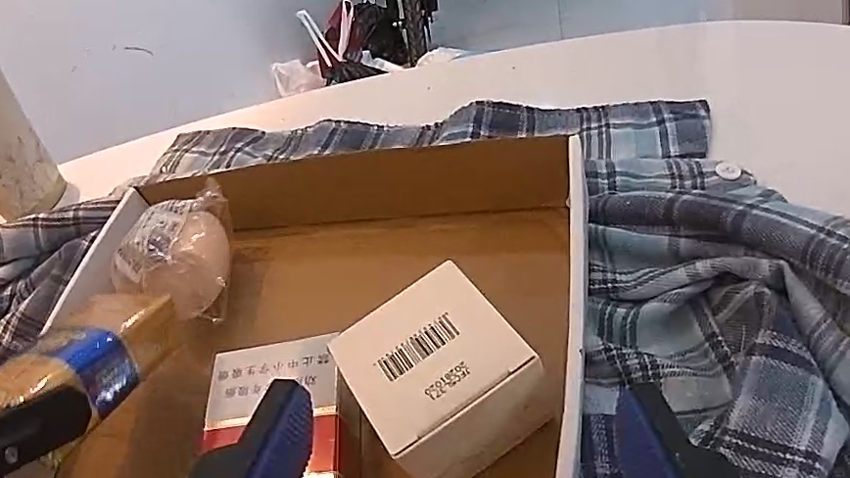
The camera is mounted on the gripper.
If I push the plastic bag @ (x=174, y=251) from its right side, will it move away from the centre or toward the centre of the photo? away from the centre
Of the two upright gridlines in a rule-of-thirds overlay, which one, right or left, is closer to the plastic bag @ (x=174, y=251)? left
